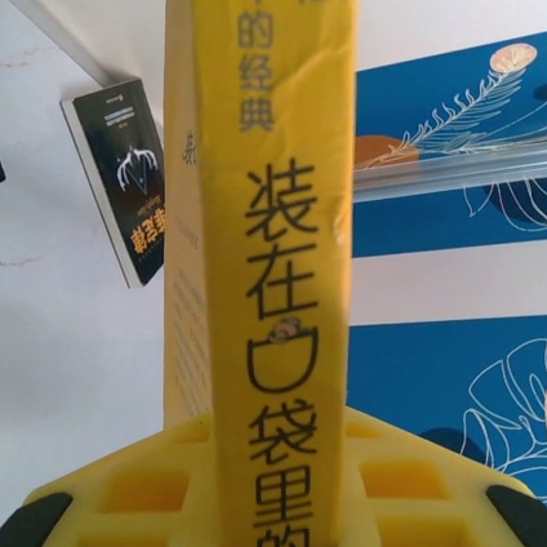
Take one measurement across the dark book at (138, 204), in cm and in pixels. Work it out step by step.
True size ≈ 20.8 cm
Opposite edges: (100, 90), (159, 267)
Apparent size = √((159 − 100)² + (267 − 90)²) = 187 px
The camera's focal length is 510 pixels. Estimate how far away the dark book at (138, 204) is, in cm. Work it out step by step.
Distance = focal length × true size / apparent size = 510 × 20.8 / 187 = 56.7 cm
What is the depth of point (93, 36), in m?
0.53
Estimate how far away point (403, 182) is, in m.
0.82
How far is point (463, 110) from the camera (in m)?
0.67
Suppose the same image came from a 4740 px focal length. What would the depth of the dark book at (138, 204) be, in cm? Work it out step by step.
Distance = focal length × true size / apparent size = 4740 × 20.8 / 187 = 527.2 cm
